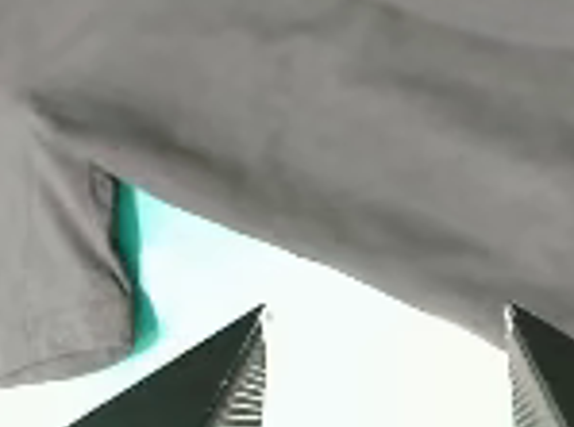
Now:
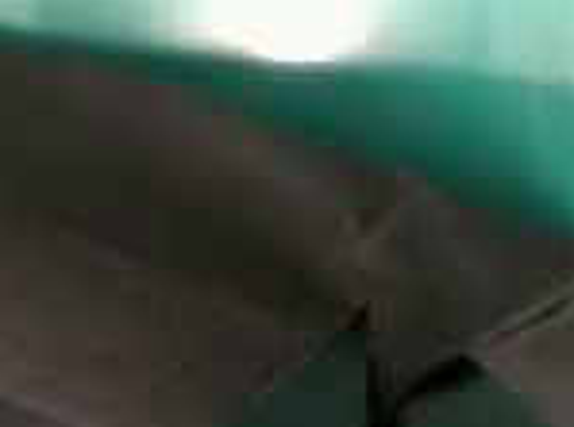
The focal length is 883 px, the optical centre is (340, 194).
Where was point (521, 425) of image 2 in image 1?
on the gripper
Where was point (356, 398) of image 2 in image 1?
on the gripper
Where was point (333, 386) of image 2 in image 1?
on the gripper
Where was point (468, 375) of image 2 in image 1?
on the gripper
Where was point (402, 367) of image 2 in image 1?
on the gripper
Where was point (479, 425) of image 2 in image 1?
on the gripper
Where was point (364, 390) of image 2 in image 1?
on the gripper
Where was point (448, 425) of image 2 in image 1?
on the gripper
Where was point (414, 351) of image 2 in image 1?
on the gripper
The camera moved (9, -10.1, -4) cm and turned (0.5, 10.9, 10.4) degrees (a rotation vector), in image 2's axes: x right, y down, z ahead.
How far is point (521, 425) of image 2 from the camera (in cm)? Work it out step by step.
Match in image 1: it moves with the camera, so can't triangulate
Depth by eye ≈ 11.7 cm
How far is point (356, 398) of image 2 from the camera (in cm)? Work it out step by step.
Match in image 1: it moves with the camera, so can't triangulate
Depth by eye ≈ 12.4 cm
